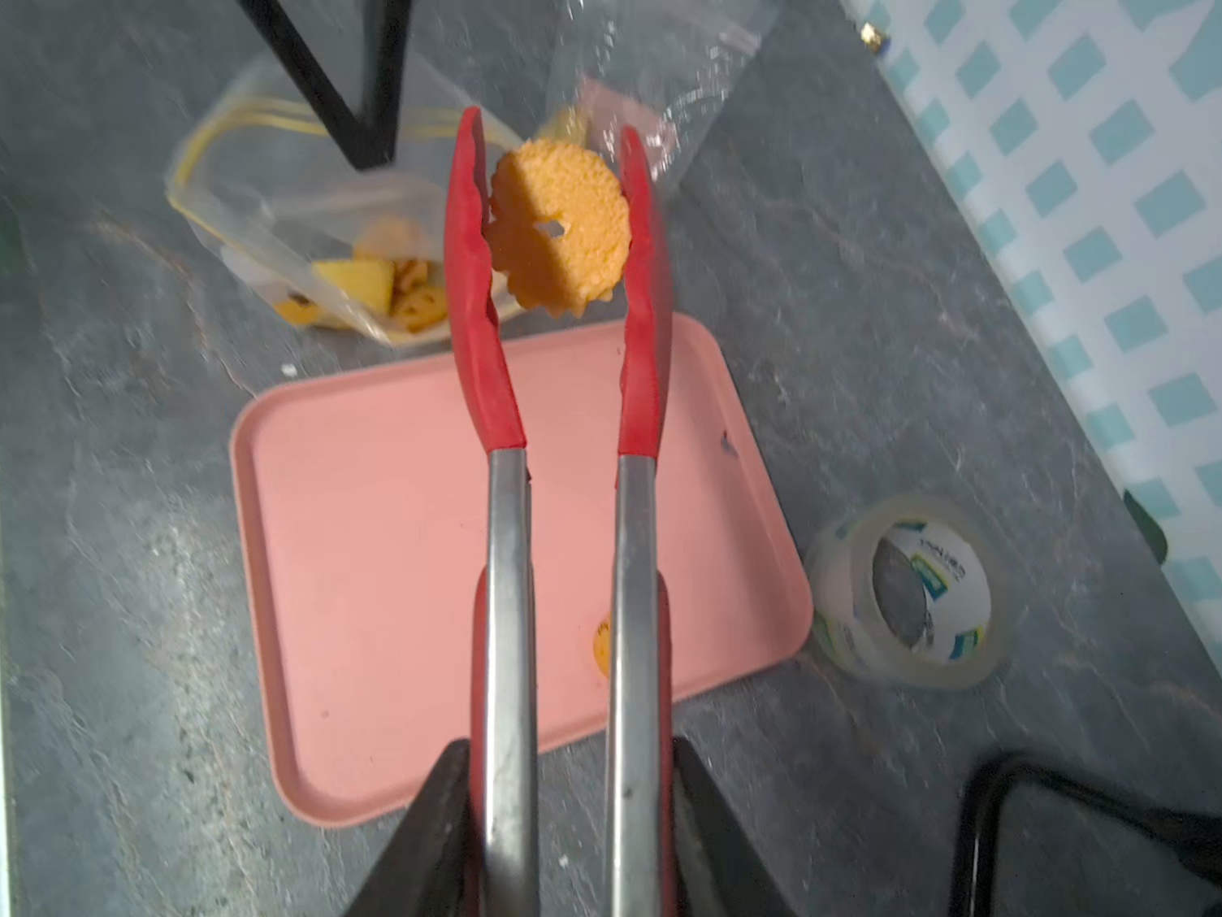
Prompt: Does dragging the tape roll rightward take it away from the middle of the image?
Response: yes

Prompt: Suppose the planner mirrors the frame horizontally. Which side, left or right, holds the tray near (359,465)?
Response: right

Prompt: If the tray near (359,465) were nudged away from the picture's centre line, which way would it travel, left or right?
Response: left

